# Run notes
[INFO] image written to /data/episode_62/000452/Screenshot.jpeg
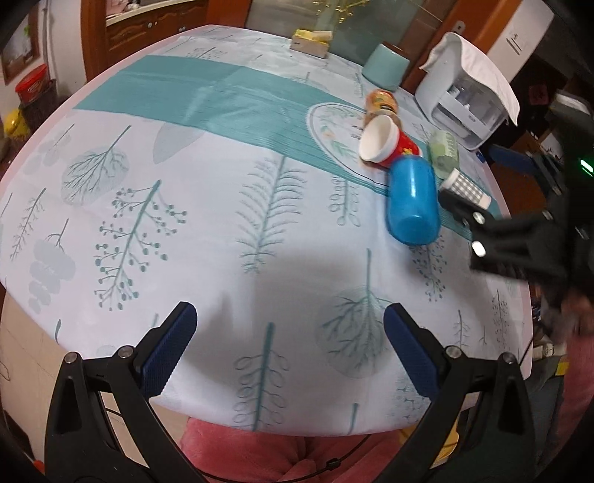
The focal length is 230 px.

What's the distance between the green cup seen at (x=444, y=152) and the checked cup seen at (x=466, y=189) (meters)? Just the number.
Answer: 0.092
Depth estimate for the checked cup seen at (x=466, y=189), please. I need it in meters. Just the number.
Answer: 0.302
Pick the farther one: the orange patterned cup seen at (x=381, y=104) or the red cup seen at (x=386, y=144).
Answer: orange patterned cup
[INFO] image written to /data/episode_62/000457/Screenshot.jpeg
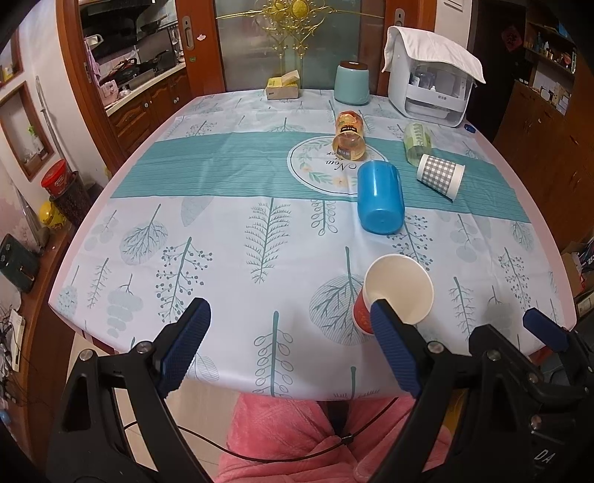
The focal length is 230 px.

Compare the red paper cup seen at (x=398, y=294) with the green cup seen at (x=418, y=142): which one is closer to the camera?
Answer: red paper cup
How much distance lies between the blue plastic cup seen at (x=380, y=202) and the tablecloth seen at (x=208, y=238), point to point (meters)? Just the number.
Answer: 0.254
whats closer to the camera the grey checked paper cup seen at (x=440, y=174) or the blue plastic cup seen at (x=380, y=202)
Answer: blue plastic cup
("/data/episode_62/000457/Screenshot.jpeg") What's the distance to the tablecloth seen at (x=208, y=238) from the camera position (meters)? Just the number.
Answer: 0.331
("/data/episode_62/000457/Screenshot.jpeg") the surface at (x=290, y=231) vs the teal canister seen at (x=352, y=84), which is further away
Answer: teal canister seen at (x=352, y=84)
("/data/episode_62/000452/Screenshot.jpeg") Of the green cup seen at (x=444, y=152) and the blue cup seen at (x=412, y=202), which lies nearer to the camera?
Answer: blue cup
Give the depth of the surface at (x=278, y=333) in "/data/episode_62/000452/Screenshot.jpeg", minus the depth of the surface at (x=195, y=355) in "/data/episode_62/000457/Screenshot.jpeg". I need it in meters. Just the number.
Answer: -0.050
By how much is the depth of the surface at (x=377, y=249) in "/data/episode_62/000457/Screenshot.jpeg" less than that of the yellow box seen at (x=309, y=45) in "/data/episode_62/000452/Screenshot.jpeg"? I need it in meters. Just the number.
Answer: 0.175
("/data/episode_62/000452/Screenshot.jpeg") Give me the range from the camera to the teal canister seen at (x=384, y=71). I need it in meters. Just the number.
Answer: 0.491
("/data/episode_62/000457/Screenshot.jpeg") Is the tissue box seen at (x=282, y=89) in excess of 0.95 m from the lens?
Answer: Nope
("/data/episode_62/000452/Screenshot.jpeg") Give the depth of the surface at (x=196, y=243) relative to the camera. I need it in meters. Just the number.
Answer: 0.190
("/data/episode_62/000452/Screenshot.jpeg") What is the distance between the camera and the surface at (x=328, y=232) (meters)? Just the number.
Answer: 0.236
